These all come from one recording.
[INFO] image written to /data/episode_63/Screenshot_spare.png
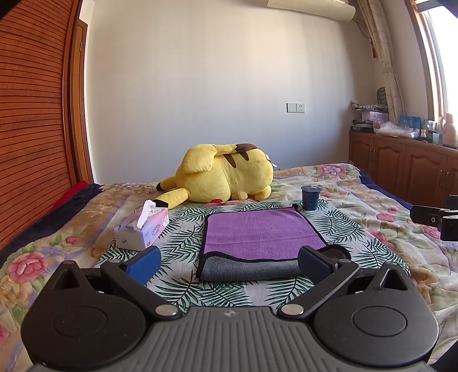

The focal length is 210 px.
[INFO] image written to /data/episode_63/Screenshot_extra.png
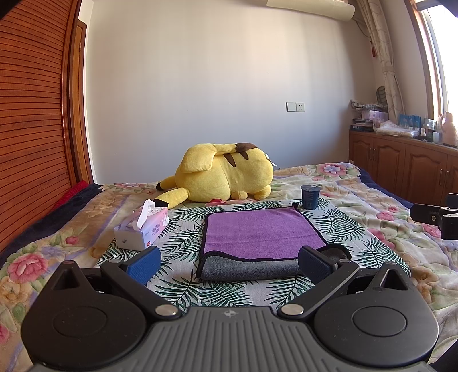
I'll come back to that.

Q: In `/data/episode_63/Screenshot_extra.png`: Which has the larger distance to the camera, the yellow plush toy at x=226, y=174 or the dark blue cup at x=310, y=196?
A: yellow plush toy
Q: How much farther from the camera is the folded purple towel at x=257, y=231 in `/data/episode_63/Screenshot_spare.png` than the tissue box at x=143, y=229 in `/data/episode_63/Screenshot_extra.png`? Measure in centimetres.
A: 7.6
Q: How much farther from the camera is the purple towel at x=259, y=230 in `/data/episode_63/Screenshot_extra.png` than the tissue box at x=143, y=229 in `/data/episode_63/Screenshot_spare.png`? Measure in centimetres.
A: 7.5
